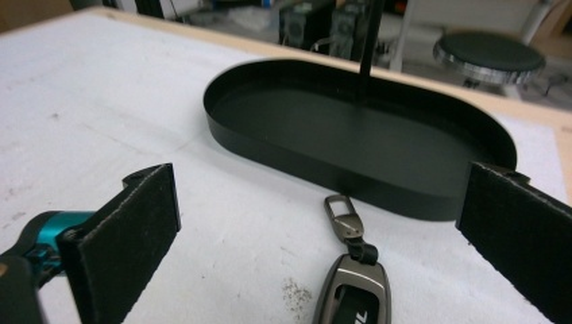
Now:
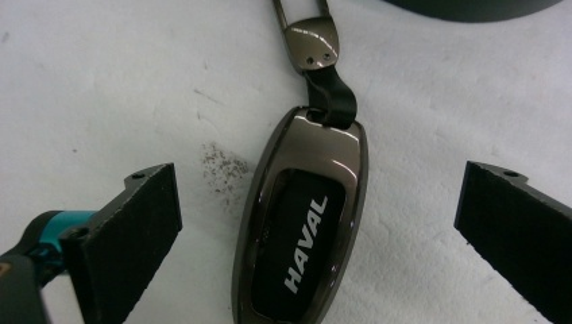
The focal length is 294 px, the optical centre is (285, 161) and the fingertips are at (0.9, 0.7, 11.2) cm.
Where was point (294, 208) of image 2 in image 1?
[346, 319]
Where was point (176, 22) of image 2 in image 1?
[272, 213]
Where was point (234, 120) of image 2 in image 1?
[303, 265]
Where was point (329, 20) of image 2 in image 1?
[356, 216]
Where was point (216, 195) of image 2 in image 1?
[291, 312]
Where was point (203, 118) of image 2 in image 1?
[284, 263]
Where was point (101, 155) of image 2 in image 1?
[219, 281]
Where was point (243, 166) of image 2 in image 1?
[309, 294]
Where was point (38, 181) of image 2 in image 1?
[174, 295]
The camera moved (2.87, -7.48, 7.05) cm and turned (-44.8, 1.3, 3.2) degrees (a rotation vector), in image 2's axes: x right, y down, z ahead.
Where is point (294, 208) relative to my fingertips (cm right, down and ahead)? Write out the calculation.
In image 1: (346, 319)
Lens distortion: small
Without the rotation = (346, 319) rotated by (44.8, -1.3, -3.2) degrees = (336, 70)
Parallax in y = 70 − 208 = -138 px
Pixels from centre = 70 − 161 = -91 px
Depth = (focal length × move down − pixels from centre × move ahead) / parallax = (294 × (-7.48) − (-91) × 7.05) / (-138) = (-2199.12 − (-641.55)) / (-138) = -1557.57 / (-138) = 11.3 cm
Right of the camera = (x − centre x) × depth / focal length = (294 − 285) × 11.3 / 294 = 0.3 cm
Down from the camera = (y − centre y) × depth / focal length = (208 − 161) × 11.3 / 294 = 1.8 cm
From the fingertips = (right, down, depth) − fingertips = (0.3, 1.8, 11.3) − (0.9, 0.7, 11.2) = (-0.6, 1.1, 0.1) cm
Between the fingers? maybe
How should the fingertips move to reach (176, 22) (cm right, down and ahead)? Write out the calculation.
In image 1: (272, 213)
Lens distortion: small
Without the rotation = (272, 213) rotated by (44.8, -1.3, -3.2) degrees = (258, -42)
Parallax in x = 258 − 176 = 82 px
Pixels from centre = 258 − 285 = -27 px
Depth = (focal length × move right − pixels from centre × move ahead) / parallax = (294 × 2.87 − (-27) × 7.05) / 82 = (843.78 − (-190.35)) / 82 = 1034.13 / 82 = 12.6 cm
Right of the camera = (x − centre x) × depth / focal length = (176 − 285) × 12.6 / 294 = -4.7 cm
Down from the camera = (y − centre y) × depth / focal length = (22 − 161) × 12.6 / 294 = -6.0 cm
From the fingertips = (right, down, depth) − fingertips = (-4.7, -6.0, 12.6) − (0.9, 0.7, 11.2) = (-5.6, -6.7, 1.4) cm
Between the fingers? no
